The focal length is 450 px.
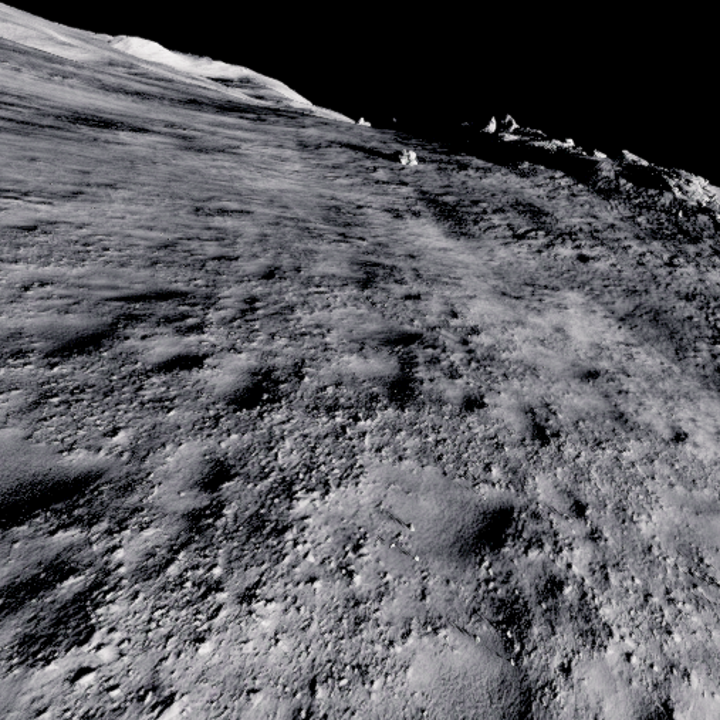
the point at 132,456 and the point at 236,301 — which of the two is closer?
the point at 132,456

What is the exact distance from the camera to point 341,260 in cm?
1125

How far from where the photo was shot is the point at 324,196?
18370 mm

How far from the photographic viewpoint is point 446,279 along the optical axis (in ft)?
41.1

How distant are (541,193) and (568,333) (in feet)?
86.8

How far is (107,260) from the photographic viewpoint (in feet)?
26.2

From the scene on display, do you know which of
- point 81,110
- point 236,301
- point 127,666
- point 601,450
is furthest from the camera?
point 81,110

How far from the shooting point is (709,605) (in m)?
4.65

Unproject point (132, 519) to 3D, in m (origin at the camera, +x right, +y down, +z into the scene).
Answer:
(-1.80, 1.25, 3.89)

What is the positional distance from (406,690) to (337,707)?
0.51m

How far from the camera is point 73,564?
3.48 metres

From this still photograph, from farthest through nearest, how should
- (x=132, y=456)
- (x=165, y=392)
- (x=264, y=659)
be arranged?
(x=165, y=392), (x=132, y=456), (x=264, y=659)

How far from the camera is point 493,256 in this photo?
16.8m

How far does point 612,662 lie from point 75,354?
6.25m

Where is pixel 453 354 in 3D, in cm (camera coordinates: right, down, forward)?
(175, -13, 828)

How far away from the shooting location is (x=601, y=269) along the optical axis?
60.8 ft

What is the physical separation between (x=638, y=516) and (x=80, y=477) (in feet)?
19.9

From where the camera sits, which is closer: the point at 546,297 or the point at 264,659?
the point at 264,659

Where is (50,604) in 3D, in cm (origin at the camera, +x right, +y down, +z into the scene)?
(-199, 157, 323)

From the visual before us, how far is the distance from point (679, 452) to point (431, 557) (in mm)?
5396

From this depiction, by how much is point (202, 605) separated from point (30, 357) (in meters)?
3.63

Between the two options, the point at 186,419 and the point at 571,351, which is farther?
the point at 571,351

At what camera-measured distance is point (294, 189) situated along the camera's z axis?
18.2m
